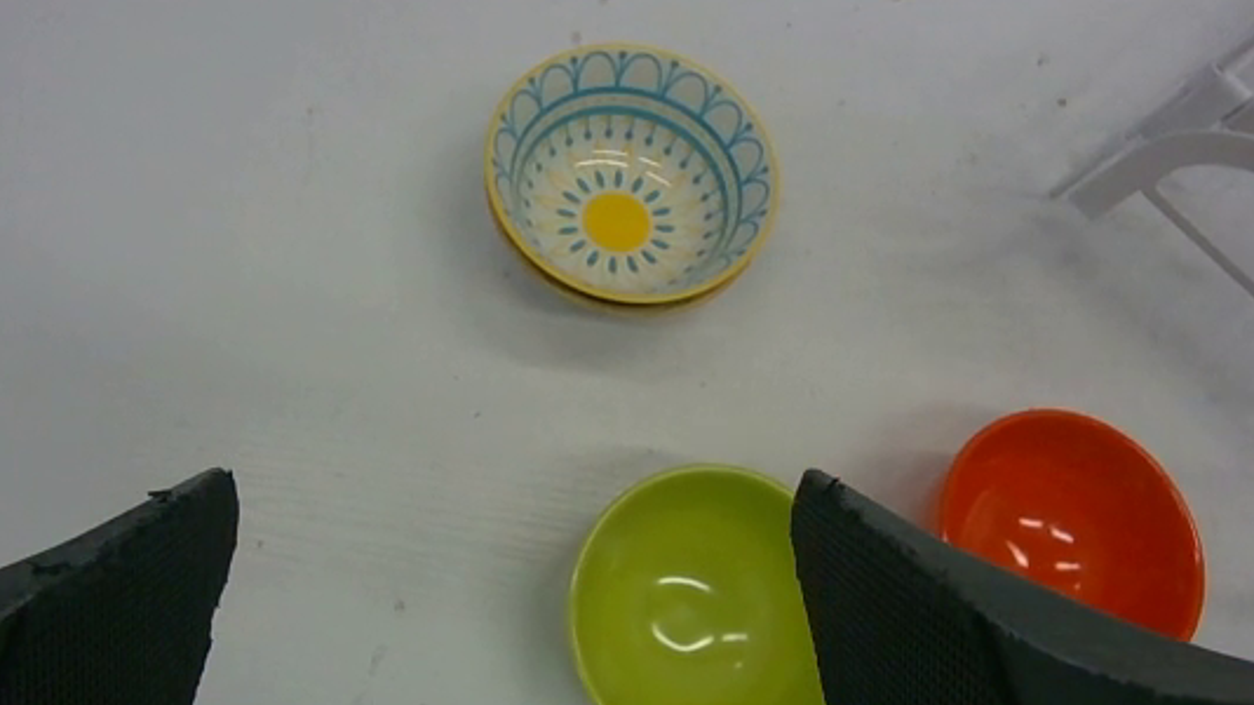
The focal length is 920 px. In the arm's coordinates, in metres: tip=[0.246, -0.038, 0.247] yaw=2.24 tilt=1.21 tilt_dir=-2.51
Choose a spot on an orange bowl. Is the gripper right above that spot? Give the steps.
Orange bowl: pixel (1053, 497)
Where the gripper would land: (457, 654)
Gap right in the image ≈ 0.253 m
Gap up in the image ≈ 0.065 m
Image right, in the arm's axes = (cos(yaw), sin(yaw)) = (cos(2.24), sin(2.24)) = (-0.620, 0.784)
Image up, in the arm's axes = (-sin(yaw), cos(yaw)) = (-0.784, -0.620)
Move = gap right · image right + gap up · image up = 0.253 · (-0.620, 0.784) + 0.065 · (-0.784, -0.620) = (-0.208, 0.158) m
New position = tip + move = (0.246, -0.038) + (-0.208, 0.158) = (0.038, 0.120) m
Length of the move = √((-0.208)² + 0.158²) = 0.261 m
Lined up (within 0.02 m)? 0.261 ≥ 0.02, so no
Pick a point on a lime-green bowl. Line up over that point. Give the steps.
Lime-green bowl: pixel (693, 649)
Where the gripper would land: (457, 654)
Gap right in the image ≈ 0.094 m
Gap up in the image ≈ 0.001 m
Image right, in the arm's axes = (cos(yaw), sin(yaw)) = (cos(2.24), sin(2.24)) = (-0.620, 0.784)
Image up, in the arm's axes = (-sin(yaw), cos(yaw)) = (-0.784, -0.620)
Move = gap right · image right + gap up · image up = 0.094 · (-0.620, 0.784) + 0.001 · (-0.784, -0.620) = (-0.059, 0.073) m
New position = tip + move = (0.246, -0.038) + (-0.059, 0.073) = (0.187, 0.035) m
Length of the move = √((-0.059)² + 0.073²) = 0.094 m
Lined up before moving (within 0.02 m)? 0.094 ≥ 0.02, so no
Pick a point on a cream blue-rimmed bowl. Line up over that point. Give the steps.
Cream blue-rimmed bowl: pixel (630, 177)
Where the gripper would land: (457, 654)
Gap right in the image ≈ 0.070 m
Gap up in the image ≈ 0.210 m
Image right, in the arm's axes = (cos(yaw), sin(yaw)) = (cos(2.24), sin(2.24)) = (-0.620, 0.784)
Image up, in the arm's axes = (-sin(yaw), cos(yaw)) = (-0.784, -0.620)
Move = gap right · image right + gap up · image up = 0.070 · (-0.620, 0.784) + 0.210 · (-0.784, -0.620) = (-0.208, -0.075) m
New position = tip + move = (0.246, -0.038) + (-0.208, -0.075) = (0.038, -0.113) m
Length of the move = √((-0.208)² + (-0.075)²) = 0.221 m
Lined up before moving (within 0.02 m)? 0.221 ≥ 0.02, so no
